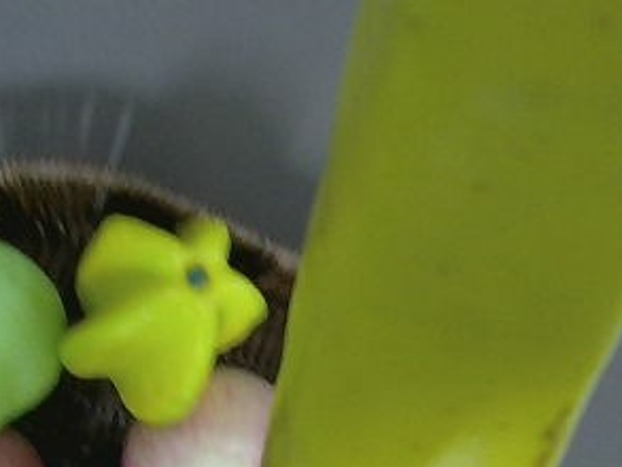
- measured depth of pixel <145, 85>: 0.382 m
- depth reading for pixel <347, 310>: 0.113 m
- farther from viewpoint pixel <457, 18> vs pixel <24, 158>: pixel <24, 158>
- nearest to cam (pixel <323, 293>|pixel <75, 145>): pixel <323, 293>
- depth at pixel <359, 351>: 0.113 m
